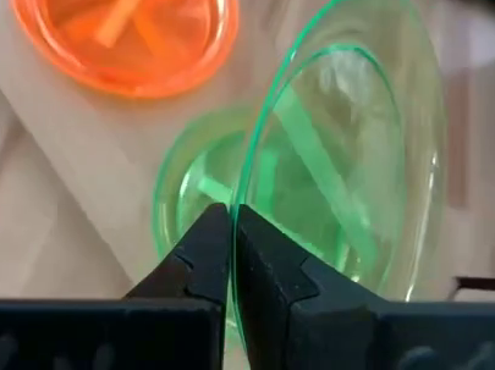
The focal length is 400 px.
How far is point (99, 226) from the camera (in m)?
0.253
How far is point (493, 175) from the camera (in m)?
0.434
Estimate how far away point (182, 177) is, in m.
0.279
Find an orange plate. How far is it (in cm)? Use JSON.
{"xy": [125, 21], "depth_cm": 29.9}
